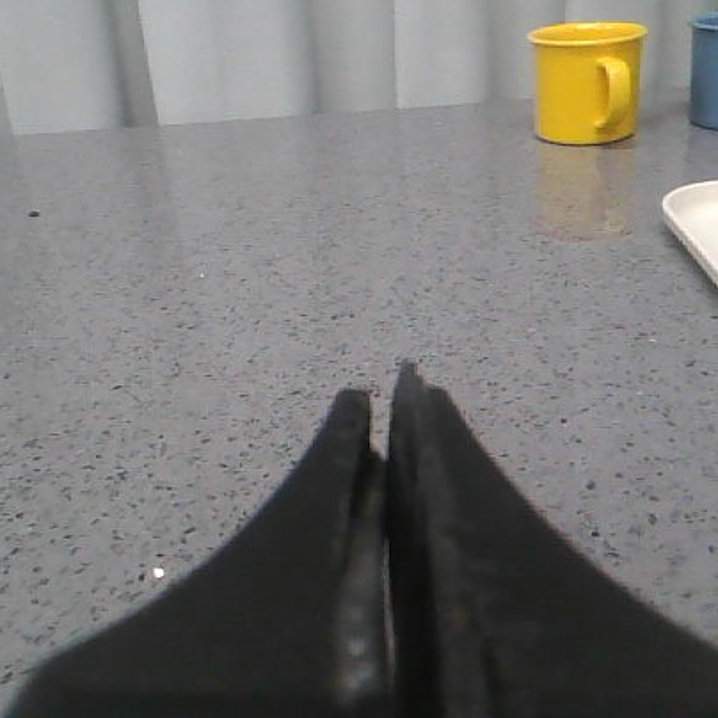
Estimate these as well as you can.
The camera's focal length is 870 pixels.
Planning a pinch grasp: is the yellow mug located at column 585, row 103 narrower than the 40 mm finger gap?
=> No.
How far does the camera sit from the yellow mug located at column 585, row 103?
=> 56 cm.
